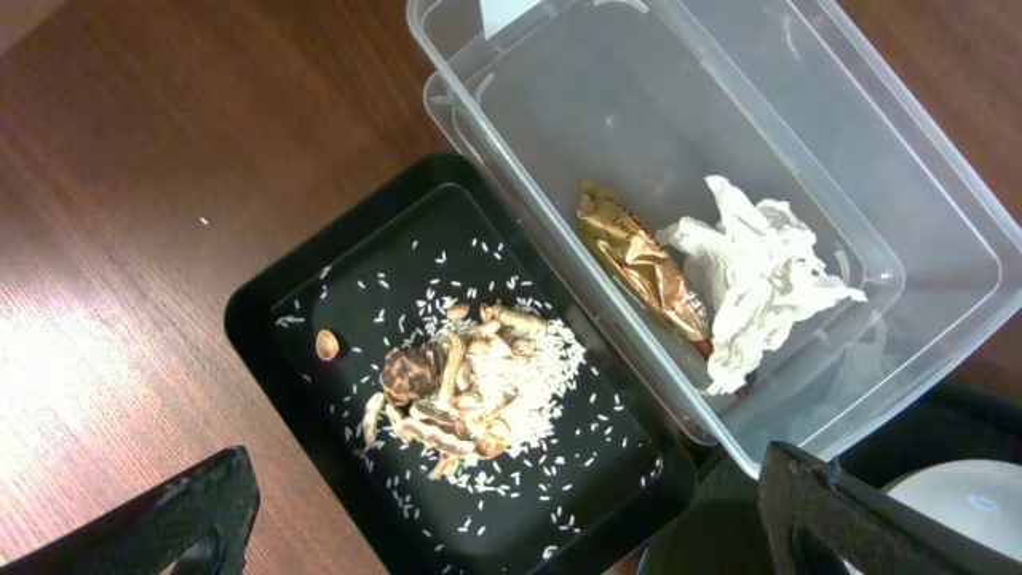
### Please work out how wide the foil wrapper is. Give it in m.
Best guess: 0.032 m.

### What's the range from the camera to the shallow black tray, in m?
About 0.363 m.

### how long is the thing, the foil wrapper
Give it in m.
Best guess, 0.117 m.

